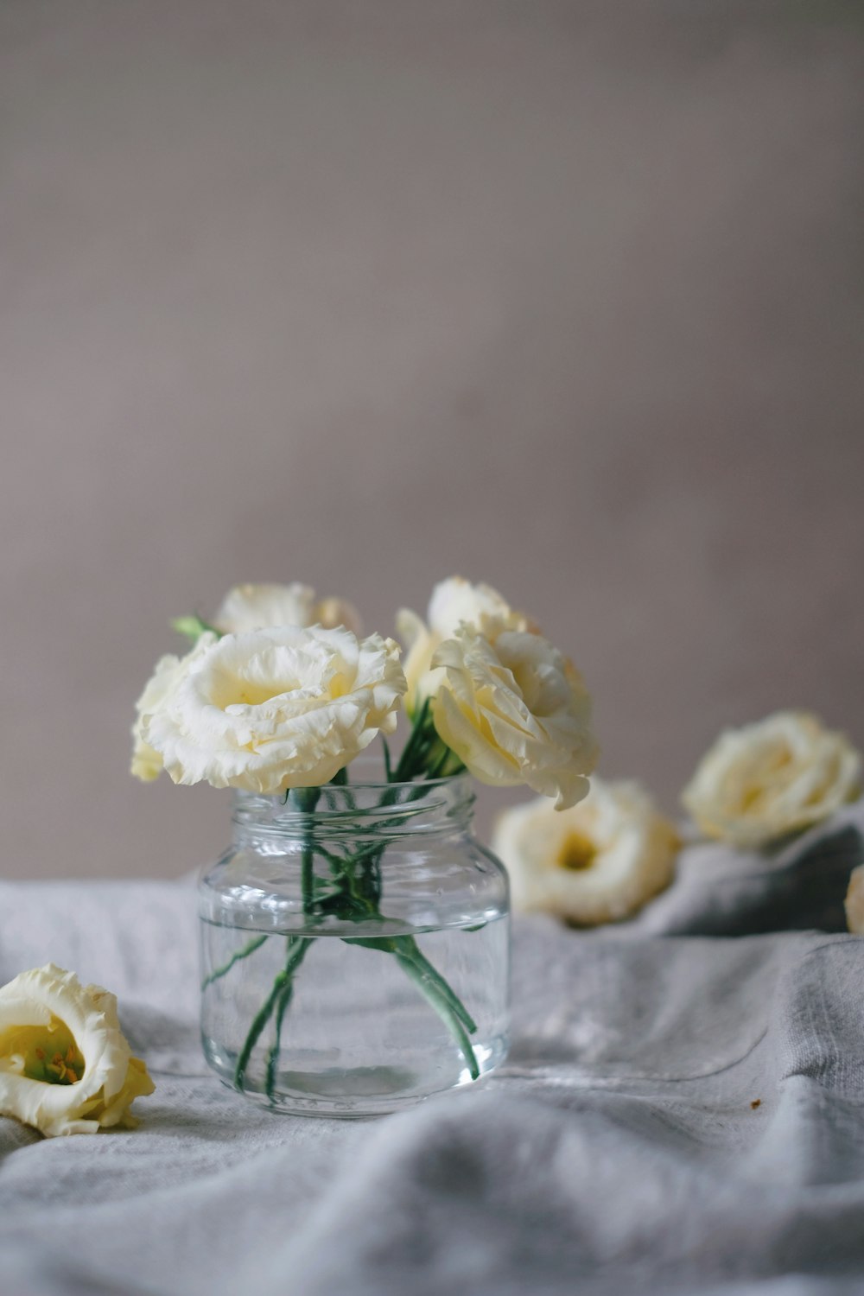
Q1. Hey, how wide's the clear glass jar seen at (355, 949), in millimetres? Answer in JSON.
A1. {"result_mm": 84}

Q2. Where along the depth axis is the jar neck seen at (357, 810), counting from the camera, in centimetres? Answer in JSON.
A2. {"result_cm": 48.0}

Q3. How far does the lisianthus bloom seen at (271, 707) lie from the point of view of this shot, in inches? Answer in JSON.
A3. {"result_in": 17.3}

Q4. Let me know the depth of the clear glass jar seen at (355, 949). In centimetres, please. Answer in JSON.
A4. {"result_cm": 48.3}

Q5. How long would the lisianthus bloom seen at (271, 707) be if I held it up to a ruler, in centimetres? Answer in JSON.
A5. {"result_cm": 6.5}

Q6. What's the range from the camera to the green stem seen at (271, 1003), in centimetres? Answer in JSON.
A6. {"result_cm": 48.3}

